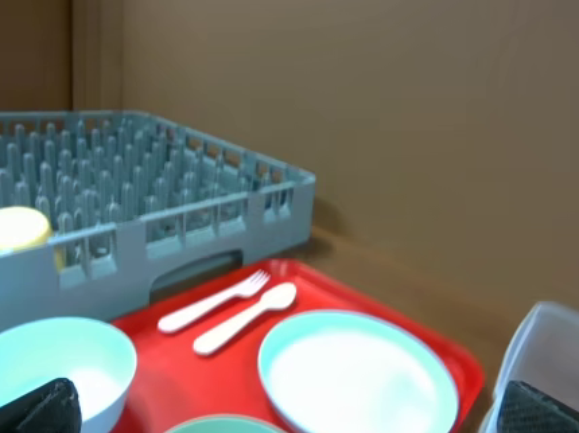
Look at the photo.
gap fingertips the red tray at (183, 383): 316 millimetres
the white utensil at (280, 296) lateral position vs fingertips: left by 13 millimetres
the plate at (357, 382) left-right relation to gripper: right
jaw tips to the plate at (357, 382) forward along the gripper's pointing direction: 249 millimetres
approach-axis distance from the jaw tips to the white utensil at (280, 296): 372 millimetres
